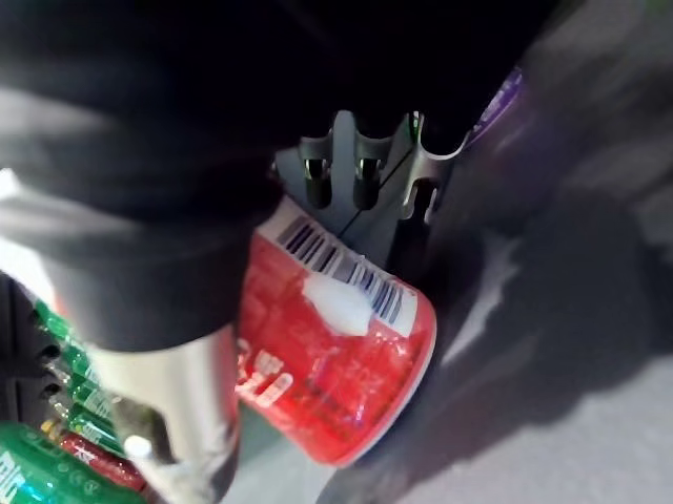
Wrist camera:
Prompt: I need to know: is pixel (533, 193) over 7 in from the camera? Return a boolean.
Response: False

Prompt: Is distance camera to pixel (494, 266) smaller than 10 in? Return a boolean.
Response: True

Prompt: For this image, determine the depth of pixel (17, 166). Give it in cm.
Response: 4.4 cm.

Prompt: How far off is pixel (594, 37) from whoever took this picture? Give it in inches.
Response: 5.2 in.

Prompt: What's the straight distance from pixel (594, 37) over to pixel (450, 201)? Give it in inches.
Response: 3.5 in.

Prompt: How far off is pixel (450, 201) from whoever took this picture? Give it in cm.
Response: 17.1 cm.

